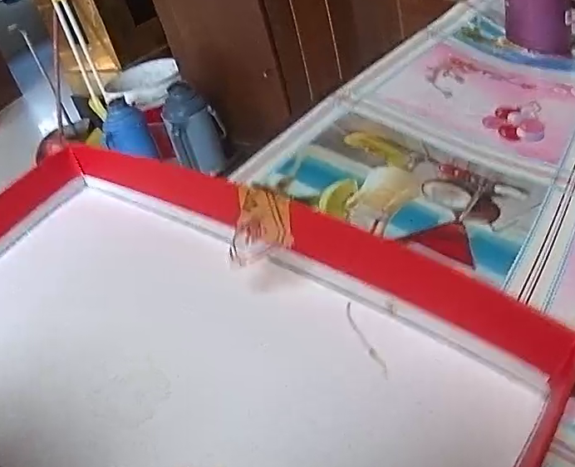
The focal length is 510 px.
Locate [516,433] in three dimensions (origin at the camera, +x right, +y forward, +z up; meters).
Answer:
(0.070, 0.132, -0.054)

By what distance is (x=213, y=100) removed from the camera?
1658 mm

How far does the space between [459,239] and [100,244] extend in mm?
163

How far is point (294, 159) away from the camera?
265 millimetres

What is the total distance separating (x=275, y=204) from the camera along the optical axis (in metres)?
0.185

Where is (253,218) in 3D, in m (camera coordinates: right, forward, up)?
(-0.012, 0.183, 0.006)

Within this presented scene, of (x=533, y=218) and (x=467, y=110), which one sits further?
(x=467, y=110)

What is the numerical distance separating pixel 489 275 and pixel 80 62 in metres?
2.064

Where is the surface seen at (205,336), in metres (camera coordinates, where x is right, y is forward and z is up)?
(-0.029, 0.176, -0.036)

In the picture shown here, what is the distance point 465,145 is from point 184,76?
1.525 metres

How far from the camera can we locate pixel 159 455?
0.140 m

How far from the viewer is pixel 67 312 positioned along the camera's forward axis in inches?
7.73

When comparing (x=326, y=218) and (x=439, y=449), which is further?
(x=326, y=218)

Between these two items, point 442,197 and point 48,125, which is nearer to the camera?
point 442,197

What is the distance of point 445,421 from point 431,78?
0.262 m

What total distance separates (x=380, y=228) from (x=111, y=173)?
13.4 centimetres

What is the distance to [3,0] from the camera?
3.467 metres

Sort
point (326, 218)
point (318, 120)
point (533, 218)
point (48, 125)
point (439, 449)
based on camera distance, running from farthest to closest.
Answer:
point (48, 125), point (318, 120), point (533, 218), point (326, 218), point (439, 449)

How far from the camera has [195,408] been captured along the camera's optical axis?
0.501 feet

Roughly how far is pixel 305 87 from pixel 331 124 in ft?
4.117

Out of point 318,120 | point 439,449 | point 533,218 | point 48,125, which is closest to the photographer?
point 439,449

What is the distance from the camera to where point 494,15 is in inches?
17.58

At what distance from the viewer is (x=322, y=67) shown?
1451 millimetres
